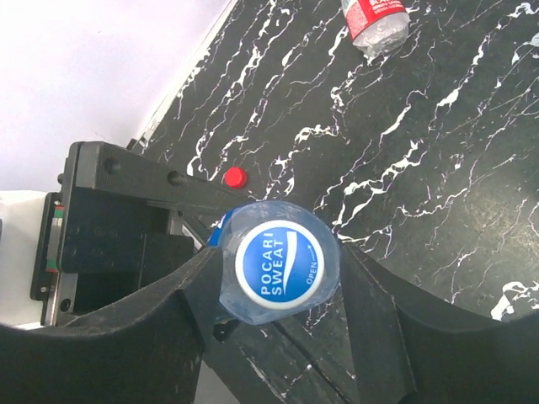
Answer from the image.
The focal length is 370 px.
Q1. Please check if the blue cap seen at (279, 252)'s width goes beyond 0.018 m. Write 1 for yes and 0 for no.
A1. 1

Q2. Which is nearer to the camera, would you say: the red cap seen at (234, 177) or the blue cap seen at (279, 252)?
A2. The blue cap is the nearer one.

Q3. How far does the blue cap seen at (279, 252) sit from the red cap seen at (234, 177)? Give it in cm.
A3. About 43.5 cm, straight-line.

